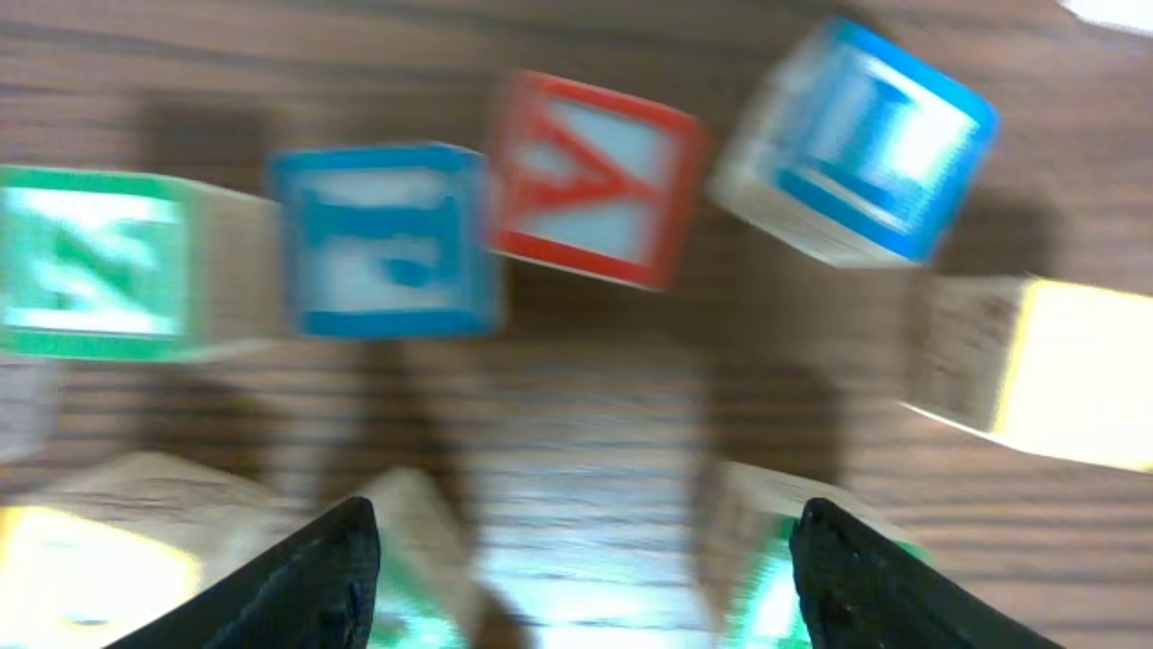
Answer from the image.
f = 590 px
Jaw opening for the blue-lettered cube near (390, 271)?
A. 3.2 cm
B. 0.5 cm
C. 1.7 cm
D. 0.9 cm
A
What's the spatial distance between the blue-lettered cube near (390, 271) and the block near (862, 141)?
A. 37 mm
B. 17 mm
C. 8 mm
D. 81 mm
D
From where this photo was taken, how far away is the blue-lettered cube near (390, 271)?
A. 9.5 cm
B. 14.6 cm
A
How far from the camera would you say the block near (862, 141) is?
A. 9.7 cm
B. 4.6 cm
A
